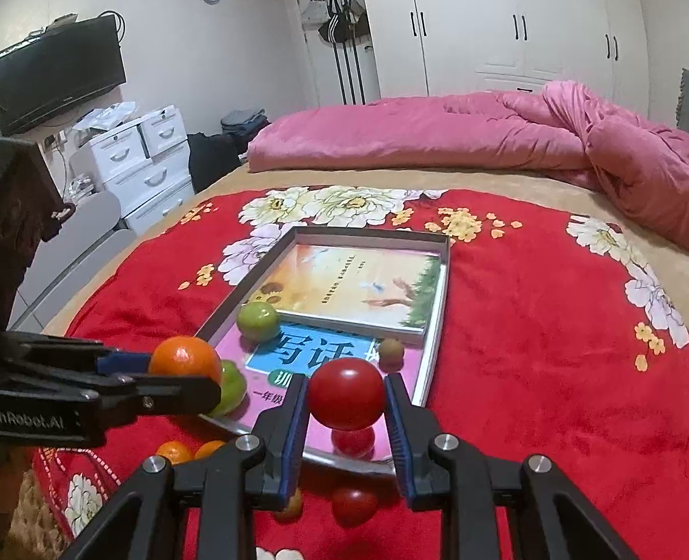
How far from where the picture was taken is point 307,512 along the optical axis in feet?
0.57

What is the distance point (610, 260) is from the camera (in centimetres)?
30.5

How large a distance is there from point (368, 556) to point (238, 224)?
0.53m

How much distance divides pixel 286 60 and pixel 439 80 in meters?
1.64

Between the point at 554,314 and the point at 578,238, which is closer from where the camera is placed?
the point at 554,314

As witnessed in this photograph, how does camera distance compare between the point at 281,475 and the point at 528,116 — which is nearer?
the point at 281,475

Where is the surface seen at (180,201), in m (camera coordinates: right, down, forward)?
(-0.862, -0.423, 1.459)

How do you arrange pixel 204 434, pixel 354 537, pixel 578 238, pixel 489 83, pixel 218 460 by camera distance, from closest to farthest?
pixel 218 460 < pixel 354 537 < pixel 204 434 < pixel 578 238 < pixel 489 83

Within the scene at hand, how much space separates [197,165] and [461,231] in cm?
157.1

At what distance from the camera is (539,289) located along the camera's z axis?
0.30 meters

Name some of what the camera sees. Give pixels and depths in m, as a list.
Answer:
- loose red tomato (355, 504): 0.165 m

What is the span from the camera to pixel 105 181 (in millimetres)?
1060

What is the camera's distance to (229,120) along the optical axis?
2081 millimetres

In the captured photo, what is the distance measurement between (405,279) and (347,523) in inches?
10.25

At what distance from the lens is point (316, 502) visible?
181mm

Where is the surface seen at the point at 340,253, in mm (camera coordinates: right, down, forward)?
(-5, -36, 418)

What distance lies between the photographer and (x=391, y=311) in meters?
0.31

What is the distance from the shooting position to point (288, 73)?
9.104 feet
